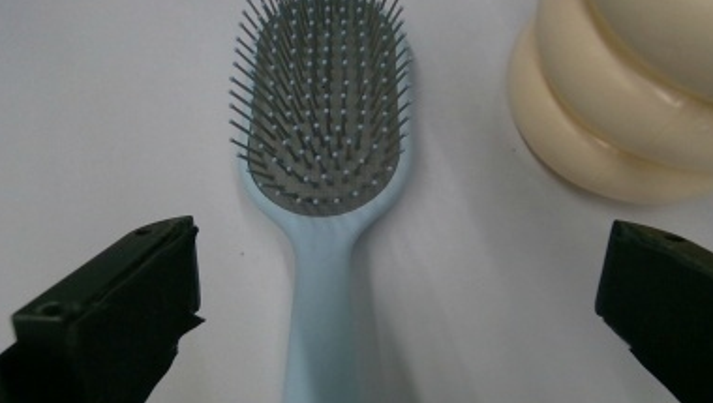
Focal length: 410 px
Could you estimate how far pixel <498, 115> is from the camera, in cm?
18.5 centimeters.
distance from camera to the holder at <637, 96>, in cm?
Estimated at 11.8 centimeters.
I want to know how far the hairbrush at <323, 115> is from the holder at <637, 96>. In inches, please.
Straight line: 4.1 inches.
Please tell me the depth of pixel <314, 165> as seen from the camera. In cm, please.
It's about 15.4 centimeters away.
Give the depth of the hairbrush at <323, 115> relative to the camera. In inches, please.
6.3 inches from the camera.
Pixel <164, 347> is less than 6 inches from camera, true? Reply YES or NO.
YES
